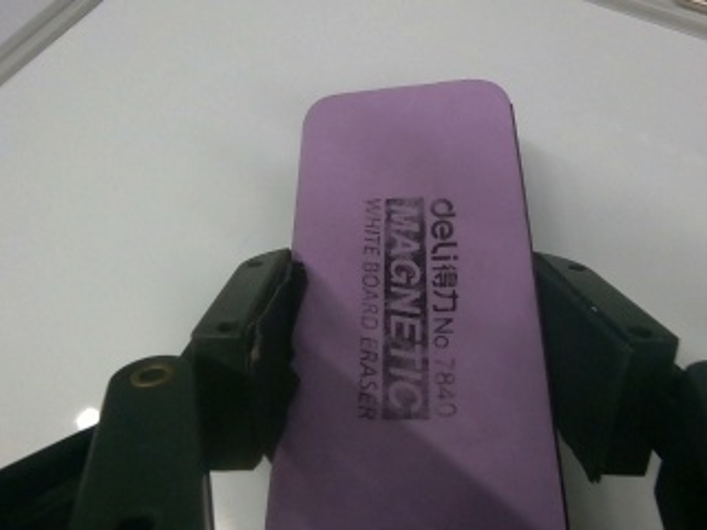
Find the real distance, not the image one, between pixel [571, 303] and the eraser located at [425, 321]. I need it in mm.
24 mm
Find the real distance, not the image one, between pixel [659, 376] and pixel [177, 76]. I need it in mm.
173 mm
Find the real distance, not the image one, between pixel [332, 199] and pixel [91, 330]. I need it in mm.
88 mm
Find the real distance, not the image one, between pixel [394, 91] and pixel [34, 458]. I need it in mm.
89 mm
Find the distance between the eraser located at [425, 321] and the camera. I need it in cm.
8.3 cm
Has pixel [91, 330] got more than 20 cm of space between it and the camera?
Nope
